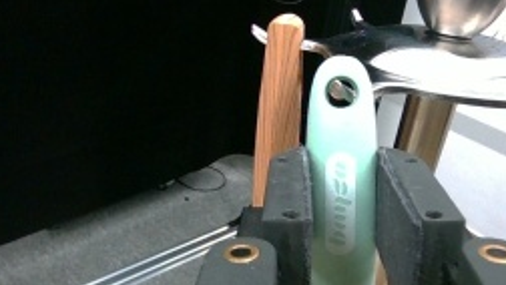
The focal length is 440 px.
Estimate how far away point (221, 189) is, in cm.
180.5
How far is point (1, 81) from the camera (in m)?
1.047
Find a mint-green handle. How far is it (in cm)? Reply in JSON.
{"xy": [342, 123], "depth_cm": 10.4}
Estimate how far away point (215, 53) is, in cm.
147.9
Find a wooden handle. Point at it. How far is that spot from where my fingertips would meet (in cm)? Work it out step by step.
Where the fingertips would meet: pixel (338, 181), depth ≈ 11.2 cm
Wooden handle: pixel (280, 101), depth ≈ 17.5 cm
Forward = object depth − fingertip depth = 17.5 − 11.2 = 6.3 cm
Right of the fingertips ≈ -1.8 cm
Down from the fingertips ≈ -2.8 cm
Distance = √(forward² + right² + down²) = √(6.3² + (-1.8)² + (-2.8)²) = 7.1 cm
